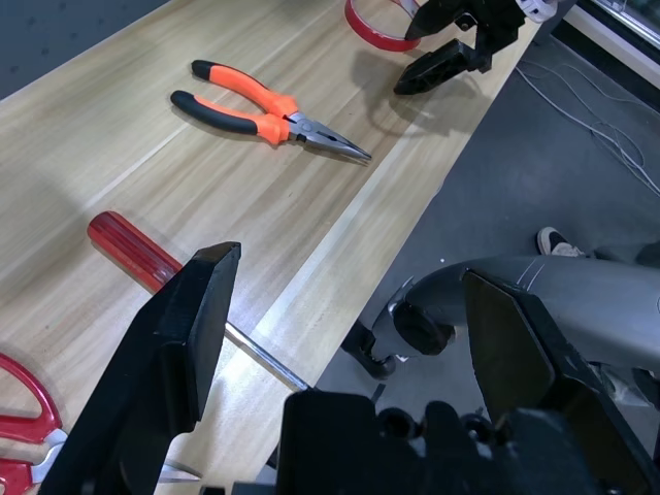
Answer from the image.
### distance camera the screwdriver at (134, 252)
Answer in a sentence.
The screwdriver at (134, 252) has a depth from the camera of 0.262 m.

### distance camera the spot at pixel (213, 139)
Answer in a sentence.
The spot at pixel (213, 139) has a depth from the camera of 0.322 m.

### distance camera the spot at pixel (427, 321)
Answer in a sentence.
The spot at pixel (427, 321) has a depth from the camera of 0.591 m.

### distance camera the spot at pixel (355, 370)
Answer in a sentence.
The spot at pixel (355, 370) has a depth from the camera of 0.865 m.

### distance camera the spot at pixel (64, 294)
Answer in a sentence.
The spot at pixel (64, 294) has a depth from the camera of 0.253 m.

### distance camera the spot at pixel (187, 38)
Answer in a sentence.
The spot at pixel (187, 38) has a depth from the camera of 0.362 m.

